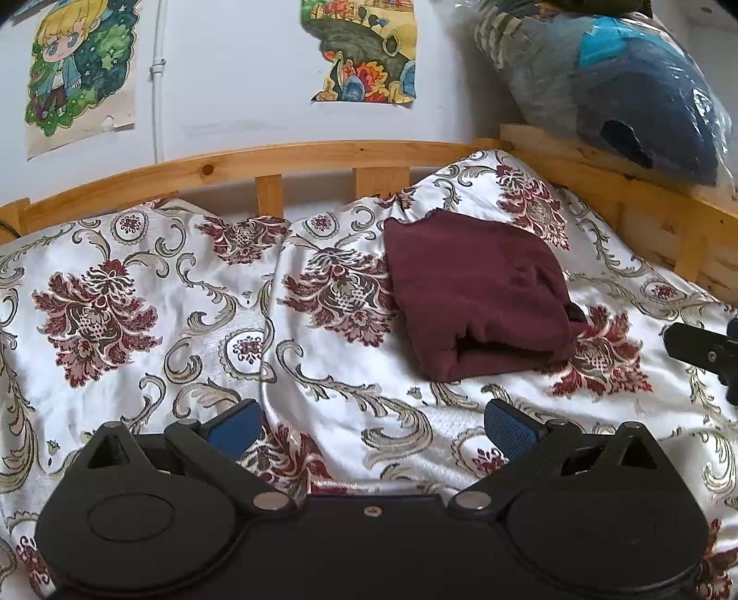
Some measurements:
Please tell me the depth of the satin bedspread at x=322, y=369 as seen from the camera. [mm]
335 millimeters.
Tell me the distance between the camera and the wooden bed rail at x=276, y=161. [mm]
540 millimeters.
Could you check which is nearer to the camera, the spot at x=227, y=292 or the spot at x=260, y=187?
The spot at x=227, y=292.
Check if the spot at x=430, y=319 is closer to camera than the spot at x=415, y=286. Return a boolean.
True
